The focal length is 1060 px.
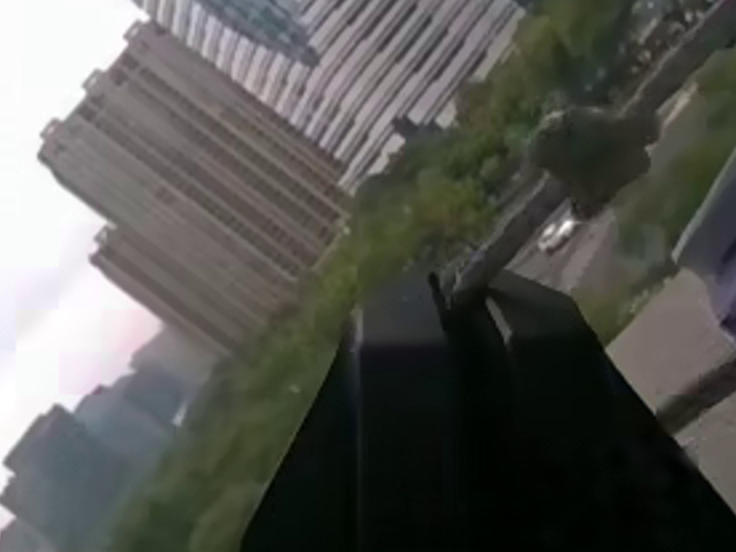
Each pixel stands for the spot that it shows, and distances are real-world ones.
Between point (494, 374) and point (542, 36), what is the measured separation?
94.6 centimetres

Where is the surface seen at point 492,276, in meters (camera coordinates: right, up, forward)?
(0.011, 0.000, 0.092)

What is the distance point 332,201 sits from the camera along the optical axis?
1.046 metres

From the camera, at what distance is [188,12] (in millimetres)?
999

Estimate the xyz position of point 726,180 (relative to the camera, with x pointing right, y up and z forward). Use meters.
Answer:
(0.149, 0.040, 0.437)

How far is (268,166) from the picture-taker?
1.040 metres

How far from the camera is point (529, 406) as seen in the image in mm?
72

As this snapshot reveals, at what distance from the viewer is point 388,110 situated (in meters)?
1.016

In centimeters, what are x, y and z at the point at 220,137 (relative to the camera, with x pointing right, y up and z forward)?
(-14.5, 13.7, 103.4)

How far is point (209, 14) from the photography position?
0.998 m

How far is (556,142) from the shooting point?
0.095 metres

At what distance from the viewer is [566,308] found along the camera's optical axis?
8.5cm

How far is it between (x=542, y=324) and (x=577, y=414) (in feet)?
0.037

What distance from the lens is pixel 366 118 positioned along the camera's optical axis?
40.13 inches
